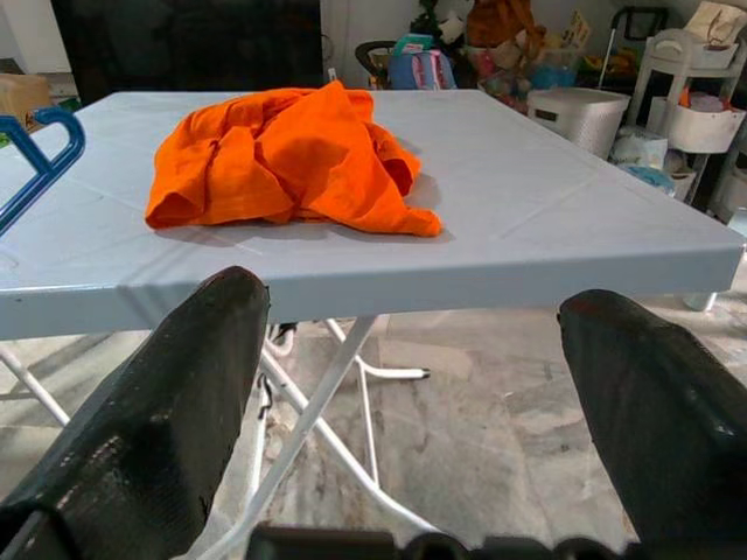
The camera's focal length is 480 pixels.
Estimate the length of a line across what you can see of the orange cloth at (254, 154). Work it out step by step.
Actual span ≈ 24.1 cm
Edges: (157, 152), (418, 160)
Span in pixels = √((418 − 157)² + (160 − 152)²) = 261 px
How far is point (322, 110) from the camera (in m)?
0.42
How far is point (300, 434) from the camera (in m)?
0.70
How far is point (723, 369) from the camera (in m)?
0.07
